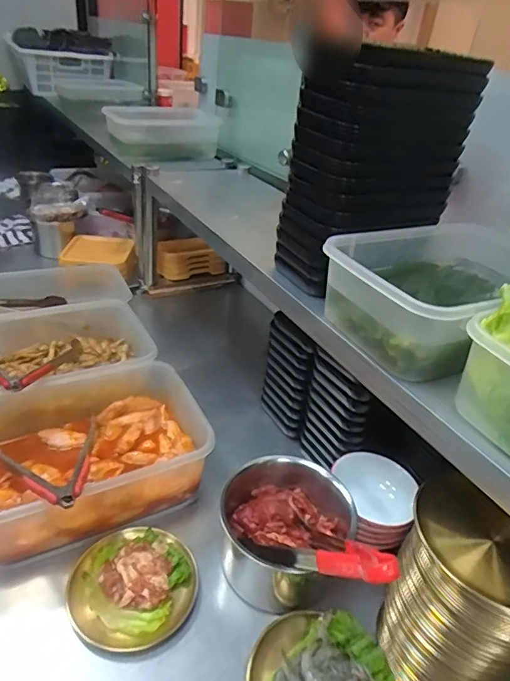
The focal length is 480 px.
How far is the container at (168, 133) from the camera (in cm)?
134.1
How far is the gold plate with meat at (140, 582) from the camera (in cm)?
63.9
